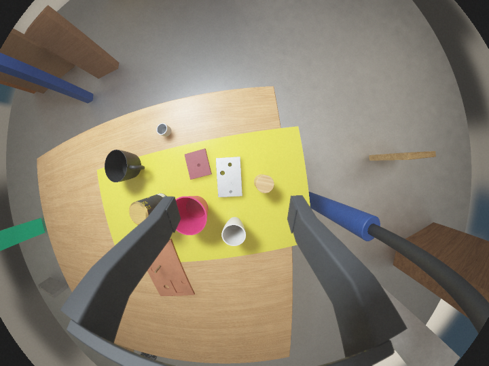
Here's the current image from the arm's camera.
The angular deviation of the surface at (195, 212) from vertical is 90°.
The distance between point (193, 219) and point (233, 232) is 11.4 centimeters.
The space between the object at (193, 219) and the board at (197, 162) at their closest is 4.3 centimeters.
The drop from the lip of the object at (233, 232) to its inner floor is 8.0 centimeters.
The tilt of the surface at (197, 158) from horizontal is 0°.
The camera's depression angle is 85°.
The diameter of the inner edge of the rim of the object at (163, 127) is 2.8 centimeters.
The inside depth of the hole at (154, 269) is 0.3 centimeters.
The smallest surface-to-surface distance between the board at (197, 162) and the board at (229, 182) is 1.5 centimeters.
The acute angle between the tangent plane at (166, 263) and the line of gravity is 90°.
